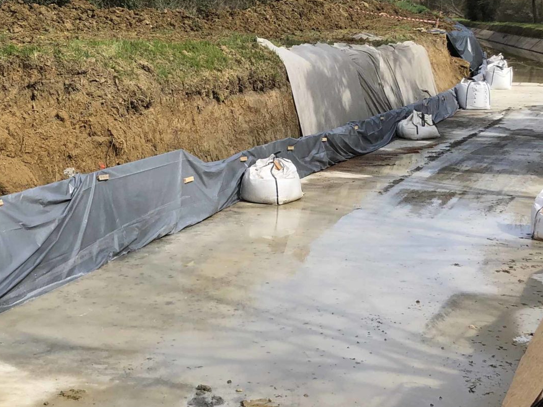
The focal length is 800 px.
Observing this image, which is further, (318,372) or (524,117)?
(524,117)

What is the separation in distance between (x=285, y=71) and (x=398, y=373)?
1013 centimetres

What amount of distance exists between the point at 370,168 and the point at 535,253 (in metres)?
5.62

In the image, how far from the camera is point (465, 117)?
22.9m

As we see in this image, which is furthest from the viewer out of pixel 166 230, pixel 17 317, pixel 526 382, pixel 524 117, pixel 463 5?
pixel 463 5

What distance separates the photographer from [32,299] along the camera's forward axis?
850 centimetres

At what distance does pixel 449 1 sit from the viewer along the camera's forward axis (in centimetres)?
6974

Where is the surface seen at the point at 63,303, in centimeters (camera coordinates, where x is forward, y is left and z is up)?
(842, 219, -105)

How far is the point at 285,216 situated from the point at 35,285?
14.5 feet

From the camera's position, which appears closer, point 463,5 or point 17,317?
point 17,317

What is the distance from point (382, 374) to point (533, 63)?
38.3m

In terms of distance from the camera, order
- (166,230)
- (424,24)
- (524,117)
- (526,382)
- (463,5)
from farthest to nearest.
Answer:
(463,5)
(424,24)
(524,117)
(166,230)
(526,382)

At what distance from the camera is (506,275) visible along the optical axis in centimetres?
952

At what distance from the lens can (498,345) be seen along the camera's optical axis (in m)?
7.63

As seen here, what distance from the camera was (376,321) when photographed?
8.09 meters

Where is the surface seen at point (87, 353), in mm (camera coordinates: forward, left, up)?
(7247, 1666, -1344)

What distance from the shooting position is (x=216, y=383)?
21.9 feet

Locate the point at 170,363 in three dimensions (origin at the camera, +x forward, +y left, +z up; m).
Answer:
(7.05, 0.89, -1.39)

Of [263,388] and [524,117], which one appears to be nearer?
[263,388]

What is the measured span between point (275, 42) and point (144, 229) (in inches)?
390

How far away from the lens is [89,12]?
50.1ft

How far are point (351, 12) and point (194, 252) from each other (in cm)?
2123

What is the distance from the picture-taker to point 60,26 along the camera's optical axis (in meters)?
13.6
